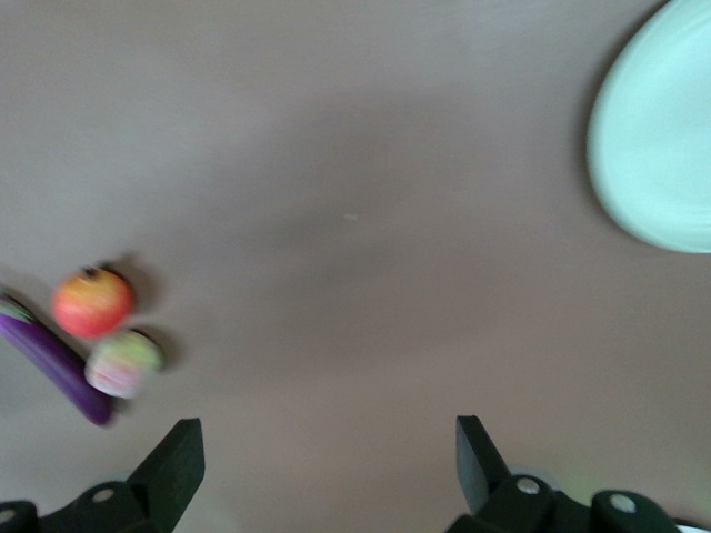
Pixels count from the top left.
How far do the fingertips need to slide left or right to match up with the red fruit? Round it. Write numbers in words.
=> left by twenty-eight centimetres
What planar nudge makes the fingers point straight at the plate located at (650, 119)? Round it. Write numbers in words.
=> right by twenty-six centimetres, up by sixteen centimetres
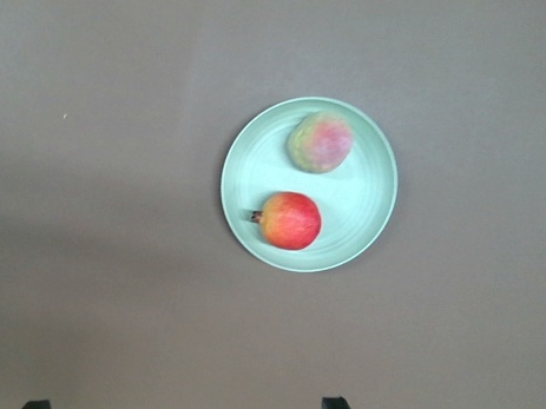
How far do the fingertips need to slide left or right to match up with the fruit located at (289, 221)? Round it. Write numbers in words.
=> right by ten centimetres
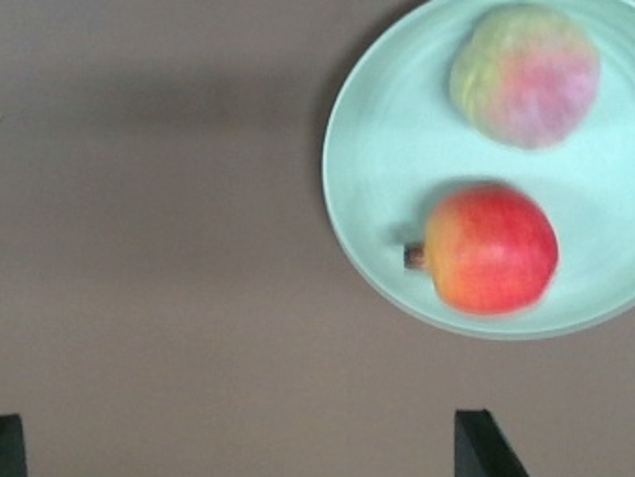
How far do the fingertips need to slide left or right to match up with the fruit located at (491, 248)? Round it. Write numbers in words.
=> right by twelve centimetres
